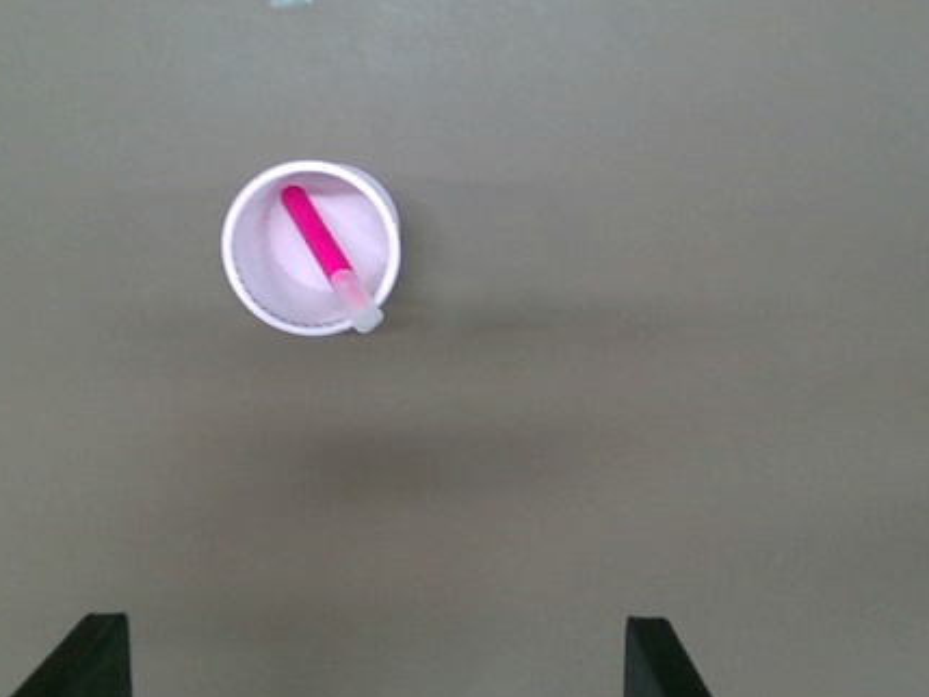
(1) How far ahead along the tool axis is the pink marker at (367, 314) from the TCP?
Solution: Approximately 26.7 cm.
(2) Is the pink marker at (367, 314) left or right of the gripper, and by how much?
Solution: For the pink marker at (367, 314): 2.4 cm to the left.
